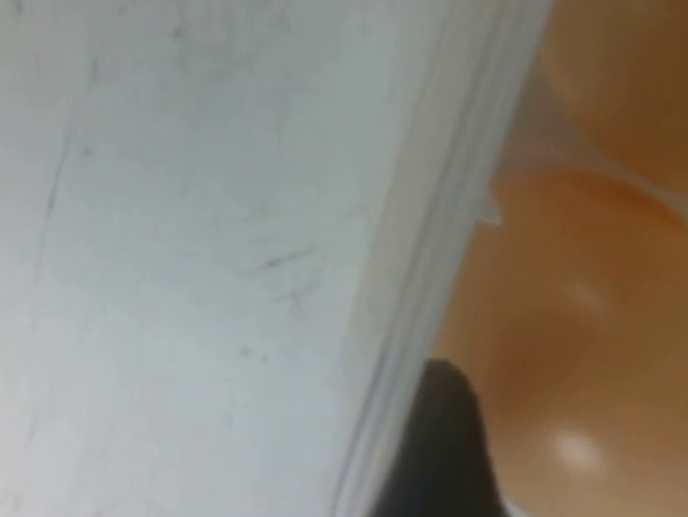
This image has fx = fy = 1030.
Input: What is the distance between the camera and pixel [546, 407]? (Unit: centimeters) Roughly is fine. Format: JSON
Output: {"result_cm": 14}
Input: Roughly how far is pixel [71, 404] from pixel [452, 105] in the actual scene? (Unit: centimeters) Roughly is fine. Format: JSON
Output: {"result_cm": 8}
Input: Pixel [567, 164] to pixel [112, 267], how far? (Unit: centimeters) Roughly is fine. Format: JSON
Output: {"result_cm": 8}
